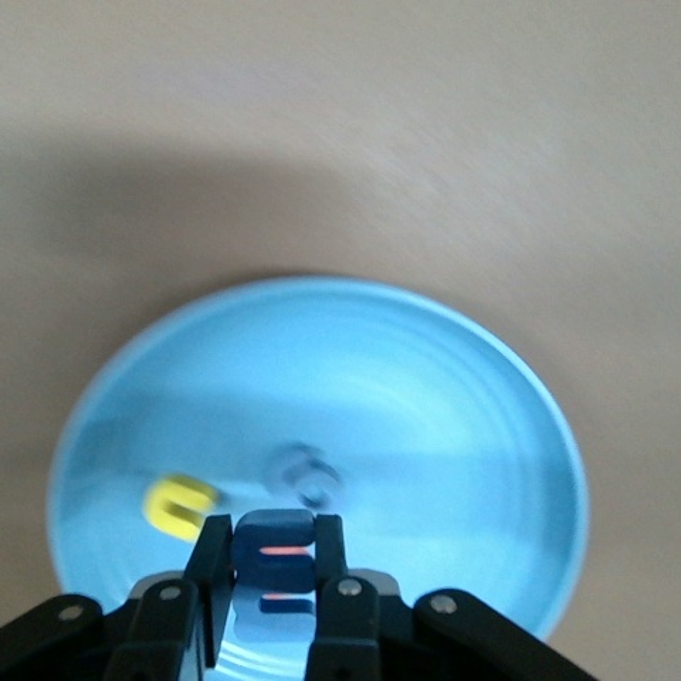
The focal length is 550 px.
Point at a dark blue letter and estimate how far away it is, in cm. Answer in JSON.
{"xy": [275, 546], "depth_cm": 14.0}
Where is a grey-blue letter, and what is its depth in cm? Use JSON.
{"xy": [304, 475], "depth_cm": 21.2}
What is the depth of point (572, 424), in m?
0.22
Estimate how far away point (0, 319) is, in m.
0.20
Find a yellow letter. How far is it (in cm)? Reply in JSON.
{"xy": [176, 504], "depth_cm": 21.7}
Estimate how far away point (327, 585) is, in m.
0.12
